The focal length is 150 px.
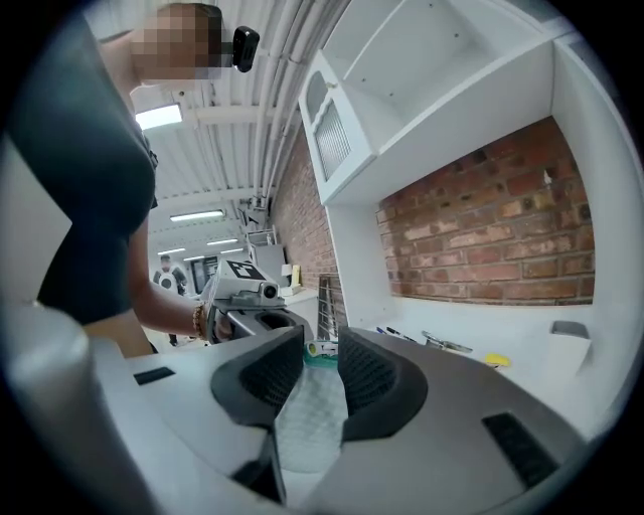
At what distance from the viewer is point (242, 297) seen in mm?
180

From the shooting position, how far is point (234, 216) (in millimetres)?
3934

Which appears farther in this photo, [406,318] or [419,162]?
[406,318]

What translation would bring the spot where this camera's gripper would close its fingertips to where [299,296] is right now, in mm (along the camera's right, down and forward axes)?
(-234, 367, 1474)

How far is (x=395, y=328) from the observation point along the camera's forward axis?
0.496 meters

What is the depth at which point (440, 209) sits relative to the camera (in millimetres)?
449

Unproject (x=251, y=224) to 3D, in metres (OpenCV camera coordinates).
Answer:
(-1.906, -0.862, 3.832)

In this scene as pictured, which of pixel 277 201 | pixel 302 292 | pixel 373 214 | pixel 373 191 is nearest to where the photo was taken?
pixel 373 191

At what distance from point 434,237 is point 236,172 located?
3.032 meters

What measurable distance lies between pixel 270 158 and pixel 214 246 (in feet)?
12.346

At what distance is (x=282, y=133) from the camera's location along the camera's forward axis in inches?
55.71

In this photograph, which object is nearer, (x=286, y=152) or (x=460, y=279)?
(x=460, y=279)

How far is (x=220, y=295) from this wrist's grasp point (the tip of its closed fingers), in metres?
0.137

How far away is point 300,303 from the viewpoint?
1.394 meters

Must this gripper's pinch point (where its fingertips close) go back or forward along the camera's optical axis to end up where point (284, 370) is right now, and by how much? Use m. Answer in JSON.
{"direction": "back", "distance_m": 0.029}

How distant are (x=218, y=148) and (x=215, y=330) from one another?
2.594m

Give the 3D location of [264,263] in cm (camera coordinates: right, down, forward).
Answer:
(-102.8, 11.0, 260.6)

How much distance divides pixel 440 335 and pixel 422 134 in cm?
58.9

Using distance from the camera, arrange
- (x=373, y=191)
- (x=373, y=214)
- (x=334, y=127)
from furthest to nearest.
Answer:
(x=373, y=214) > (x=373, y=191) > (x=334, y=127)

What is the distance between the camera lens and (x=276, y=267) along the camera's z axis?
8.801 feet

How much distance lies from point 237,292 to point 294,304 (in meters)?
1.260

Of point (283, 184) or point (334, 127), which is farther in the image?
point (283, 184)

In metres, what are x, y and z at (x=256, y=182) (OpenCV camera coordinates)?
(-1.124, -1.269, 2.330)

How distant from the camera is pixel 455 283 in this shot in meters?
0.436

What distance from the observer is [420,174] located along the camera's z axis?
0.406 meters

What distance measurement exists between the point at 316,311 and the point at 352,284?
951 mm

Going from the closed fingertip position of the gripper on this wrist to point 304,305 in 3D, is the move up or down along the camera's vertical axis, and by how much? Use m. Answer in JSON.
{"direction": "down", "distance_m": 0.406}
